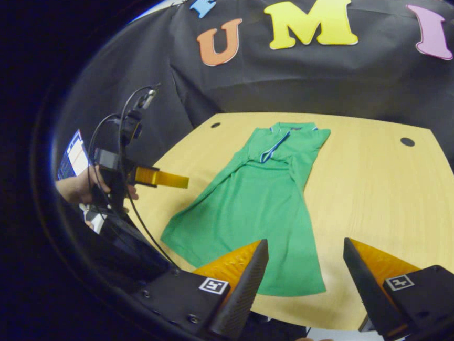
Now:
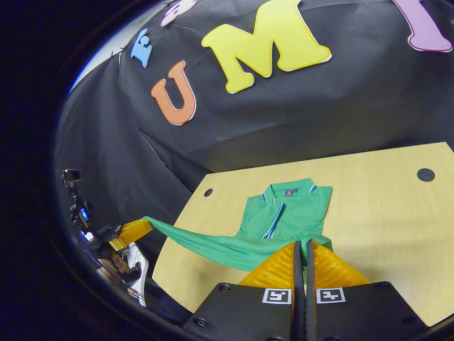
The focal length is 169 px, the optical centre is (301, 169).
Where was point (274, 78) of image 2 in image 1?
[310, 46]
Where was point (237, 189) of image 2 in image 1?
[244, 125]
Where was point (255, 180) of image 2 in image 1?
[263, 120]
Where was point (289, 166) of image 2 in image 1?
[296, 116]
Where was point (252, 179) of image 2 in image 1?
[260, 120]
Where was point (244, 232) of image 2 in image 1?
[247, 150]
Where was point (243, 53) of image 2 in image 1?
[294, 24]
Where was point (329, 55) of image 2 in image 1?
[356, 41]
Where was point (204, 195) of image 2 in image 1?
[211, 127]
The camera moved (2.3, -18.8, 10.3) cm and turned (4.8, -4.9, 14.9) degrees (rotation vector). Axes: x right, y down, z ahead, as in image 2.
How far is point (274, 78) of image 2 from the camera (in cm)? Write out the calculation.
Match in image 1: (310, 46)
Lens distortion: too large to triangulate
Estimated depth ≈ 41.0 cm
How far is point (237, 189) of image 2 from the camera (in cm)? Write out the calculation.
Match in image 1: (244, 125)
Lens distortion: too large to triangulate
Estimated depth ≈ 62.8 cm
